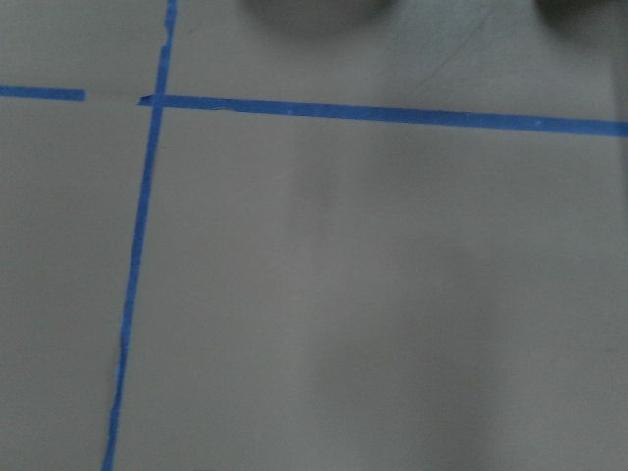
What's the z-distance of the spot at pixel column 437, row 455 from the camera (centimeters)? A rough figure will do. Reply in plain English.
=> Measured from the camera, the spot at pixel column 437, row 455 is 30 centimeters away.
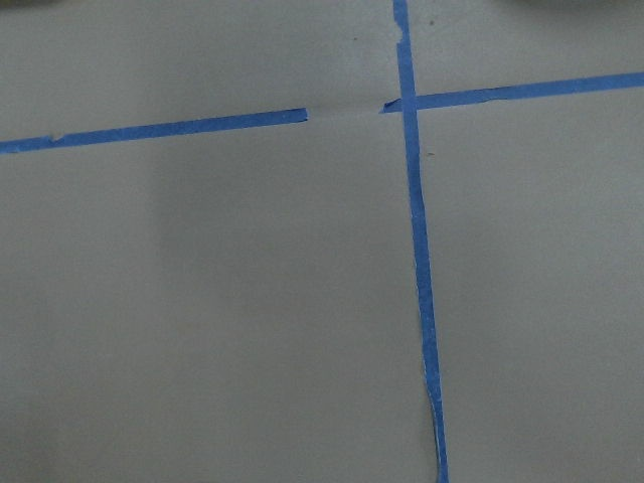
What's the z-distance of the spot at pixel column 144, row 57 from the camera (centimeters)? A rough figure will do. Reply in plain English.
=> Measured from the camera, the spot at pixel column 144, row 57 is 35 centimeters away.
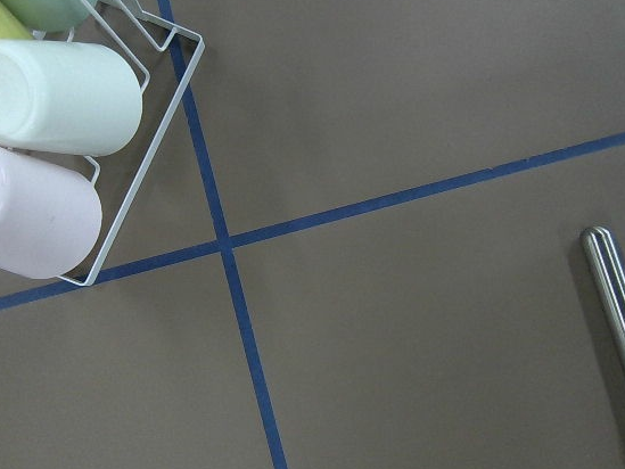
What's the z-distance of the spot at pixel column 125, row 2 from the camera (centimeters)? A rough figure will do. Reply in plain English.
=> Measured from the camera, the spot at pixel column 125, row 2 is 43 centimeters away.
